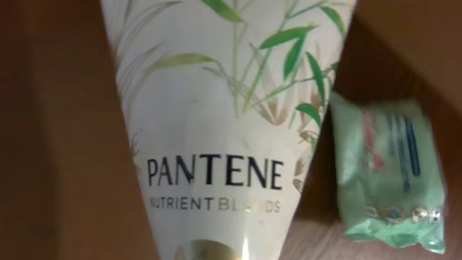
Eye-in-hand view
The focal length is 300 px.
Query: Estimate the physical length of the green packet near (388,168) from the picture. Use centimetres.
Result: ~11.3 centimetres
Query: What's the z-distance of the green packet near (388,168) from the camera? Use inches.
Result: ~8.8 inches
